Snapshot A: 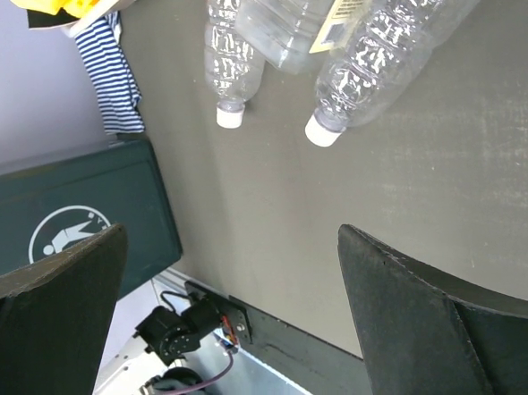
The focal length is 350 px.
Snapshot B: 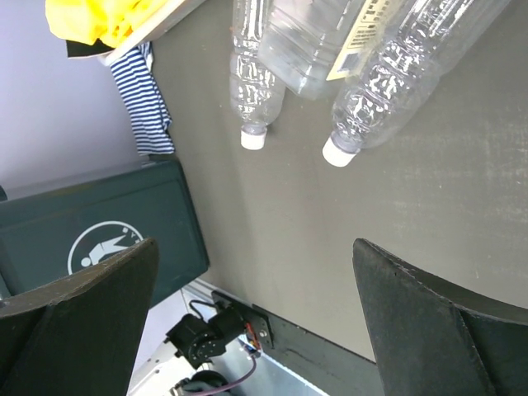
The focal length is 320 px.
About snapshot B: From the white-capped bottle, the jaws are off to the left as seen in the photo.
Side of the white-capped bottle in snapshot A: right.
